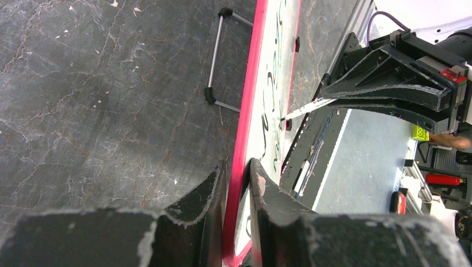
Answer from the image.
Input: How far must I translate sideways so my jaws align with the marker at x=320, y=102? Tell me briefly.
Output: For the marker at x=320, y=102: 10.3 centimeters to the right.
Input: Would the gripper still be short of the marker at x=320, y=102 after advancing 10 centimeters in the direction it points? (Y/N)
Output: Y
